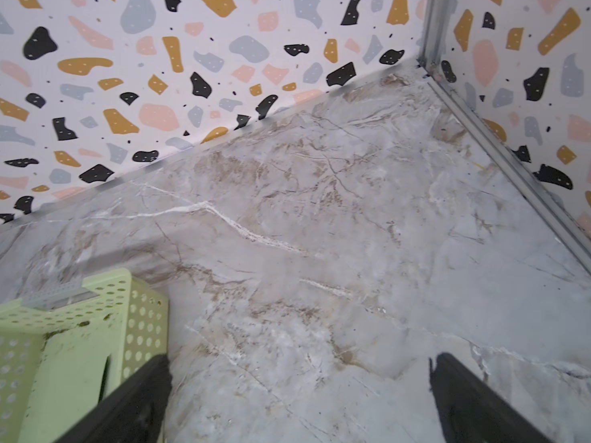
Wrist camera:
1. What's the length of the vector from the surface at (316, 63) to the bin @ (6, 351), in metres?
Estimated: 0.579m.
2. Quick one: depth of the bin @ (6, 351), in metres?
Close to 0.346m.
3. Am I right that the surface at (316, 63) is closer to the camera than the surface at (428, 357), or not?
no
4. What's the length of the vector from the surface at (211, 258) to the surface at (428, 357), in metres?
Straight line: 0.291m.
5. Does the camera see the surface at (497, 88) at a greater distance than the surface at (154, 311)?
yes
6. Distance, the surface at (154, 311) to the surface at (89, 9), in metres?
Approximately 0.358m.
7. Estimate how far from the lens the surface at (89, 9) is. [metres]
Close to 0.332m.
8. The surface at (211, 258) vs the surface at (440, 241): is the first one nearer the camera?
no
